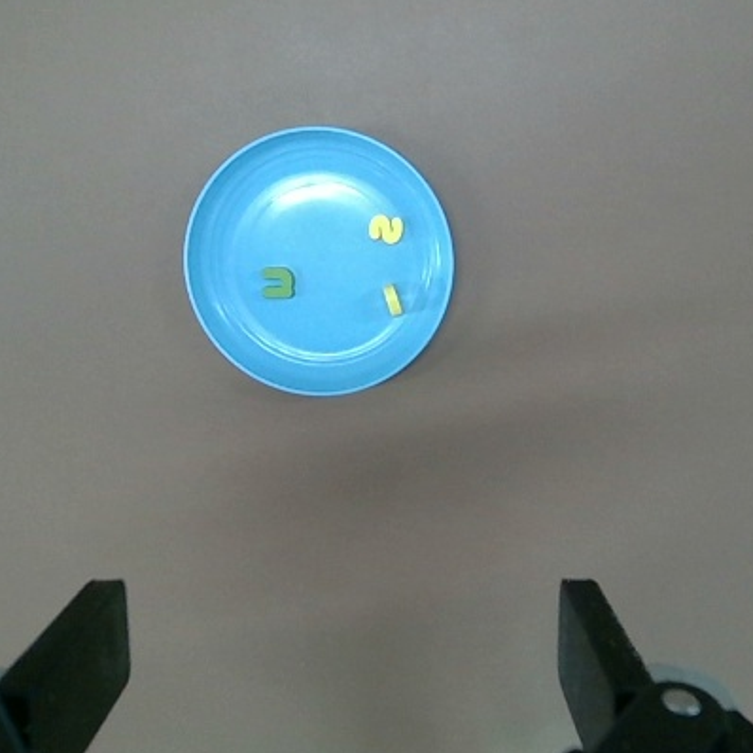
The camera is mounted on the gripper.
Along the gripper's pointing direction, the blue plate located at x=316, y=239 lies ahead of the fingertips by 40 centimeters.
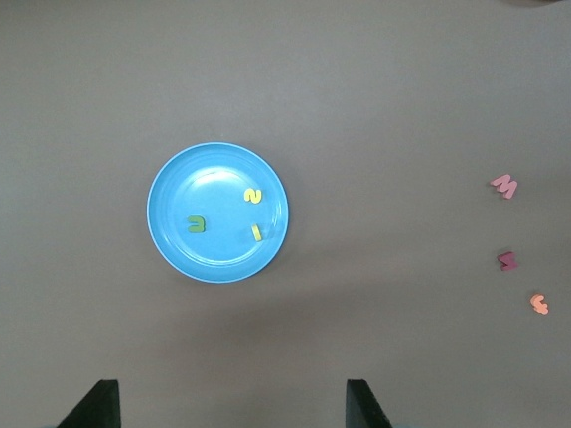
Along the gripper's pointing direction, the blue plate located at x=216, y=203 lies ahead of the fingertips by 40 centimeters.
